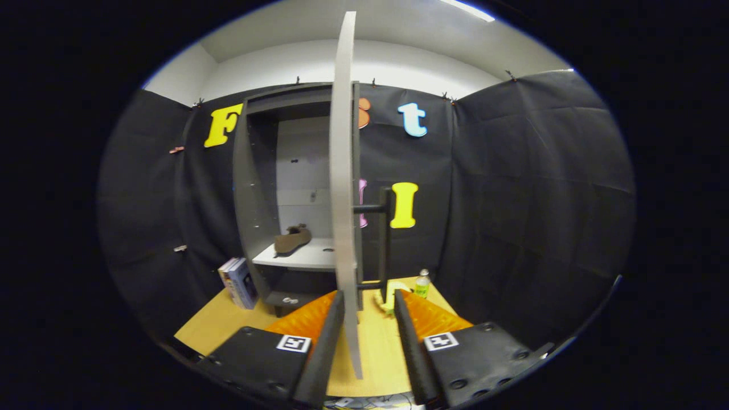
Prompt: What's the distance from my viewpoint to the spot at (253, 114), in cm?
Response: 47.0cm

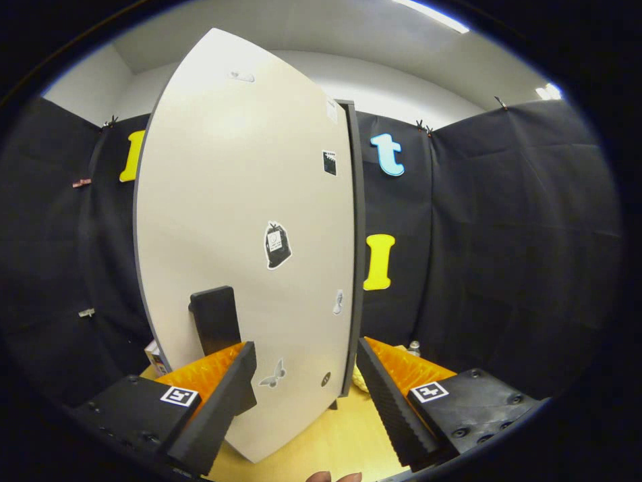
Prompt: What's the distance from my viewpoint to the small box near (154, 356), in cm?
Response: 42.6cm

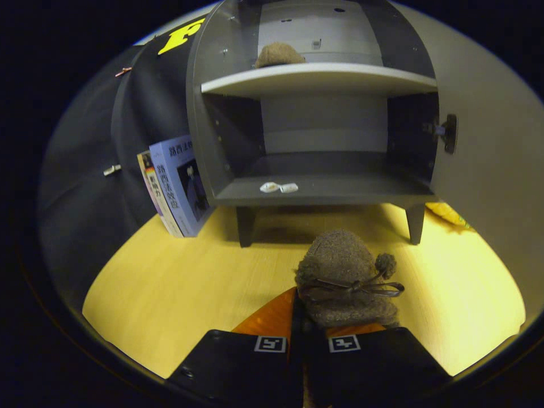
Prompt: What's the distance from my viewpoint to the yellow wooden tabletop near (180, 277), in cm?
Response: 31.9cm

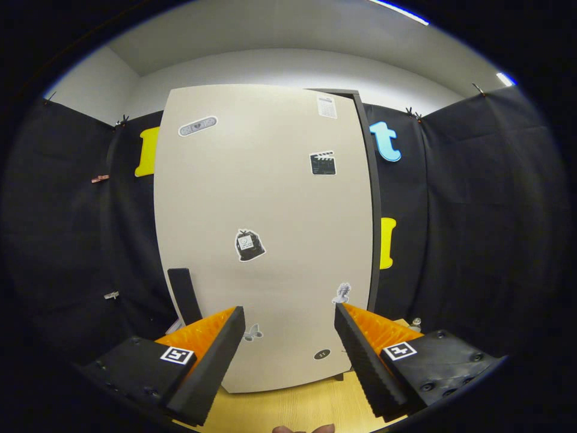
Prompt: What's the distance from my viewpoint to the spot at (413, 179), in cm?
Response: 96.5cm

